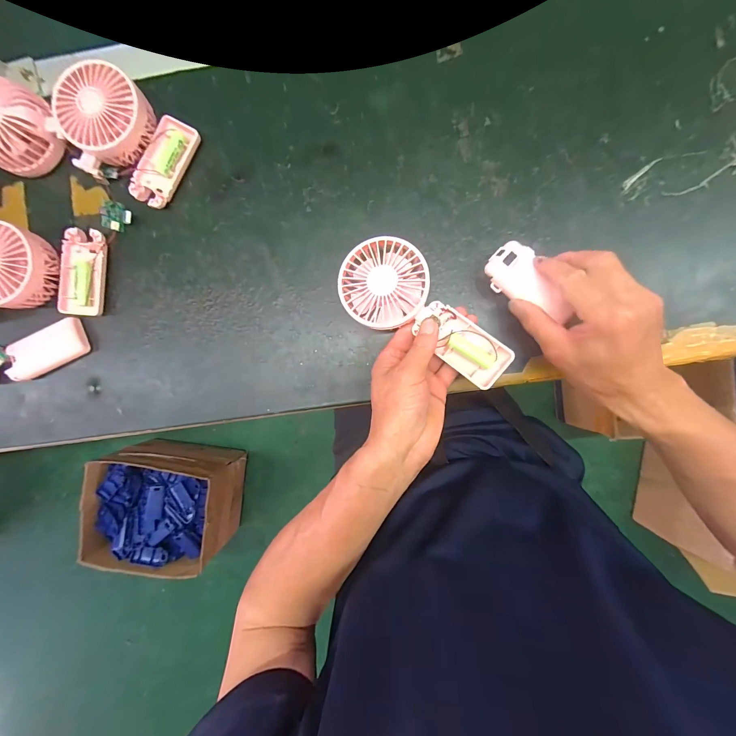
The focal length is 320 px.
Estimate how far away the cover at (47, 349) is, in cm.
35.4
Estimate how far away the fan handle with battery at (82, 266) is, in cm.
35.7
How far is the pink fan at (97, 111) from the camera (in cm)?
34.0
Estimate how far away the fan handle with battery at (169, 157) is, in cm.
35.5
